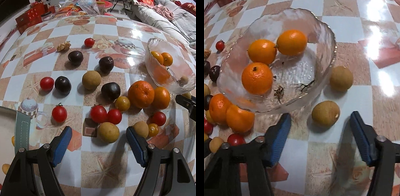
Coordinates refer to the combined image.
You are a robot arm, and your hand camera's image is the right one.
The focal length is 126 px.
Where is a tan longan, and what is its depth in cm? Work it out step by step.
Location: (325, 113)
Opposite edges: (315, 124), (336, 103)
Span in the image = sqrt((336 - 315)^2 + (124 - 103)^2) = 30 px
Physical span ≈ 2.7 cm
Distance from the camera = focal length * physical span / span in the image = 126 * 2.7 / 30 = 11.3 cm
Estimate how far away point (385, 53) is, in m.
0.152
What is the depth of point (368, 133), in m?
0.076
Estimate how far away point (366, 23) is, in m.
0.178
